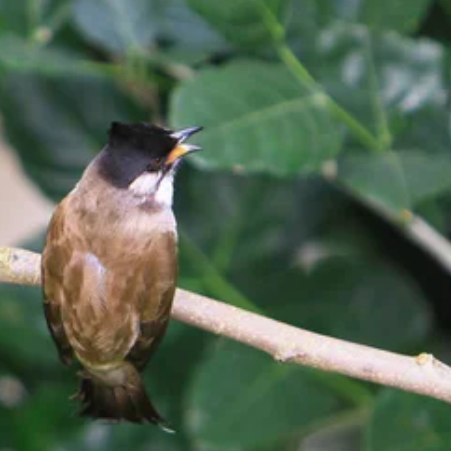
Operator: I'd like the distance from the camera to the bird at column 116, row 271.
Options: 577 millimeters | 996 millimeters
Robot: 996 millimeters
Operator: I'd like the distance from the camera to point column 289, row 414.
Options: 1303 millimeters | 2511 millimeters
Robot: 1303 millimeters
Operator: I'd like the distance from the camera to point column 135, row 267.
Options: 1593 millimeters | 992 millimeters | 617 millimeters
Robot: 992 millimeters
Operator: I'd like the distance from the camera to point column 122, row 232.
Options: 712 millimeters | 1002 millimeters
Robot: 1002 millimeters
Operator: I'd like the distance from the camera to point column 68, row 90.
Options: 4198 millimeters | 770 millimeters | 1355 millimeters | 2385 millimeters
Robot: 1355 millimeters
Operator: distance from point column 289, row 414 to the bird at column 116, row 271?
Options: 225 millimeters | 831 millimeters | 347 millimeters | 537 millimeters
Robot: 347 millimeters
